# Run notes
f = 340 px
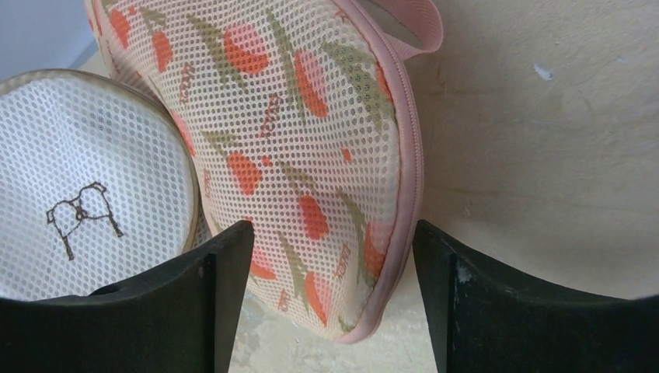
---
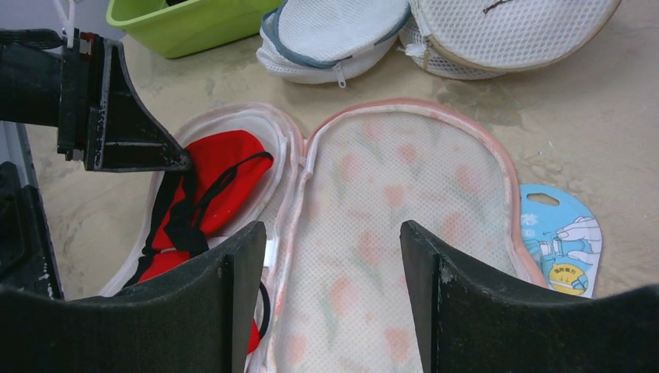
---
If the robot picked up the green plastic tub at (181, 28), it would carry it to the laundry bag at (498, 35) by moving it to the right in the frame.
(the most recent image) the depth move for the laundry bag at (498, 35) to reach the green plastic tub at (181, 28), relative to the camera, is farther
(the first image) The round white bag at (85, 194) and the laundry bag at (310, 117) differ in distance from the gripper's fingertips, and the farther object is the round white bag.
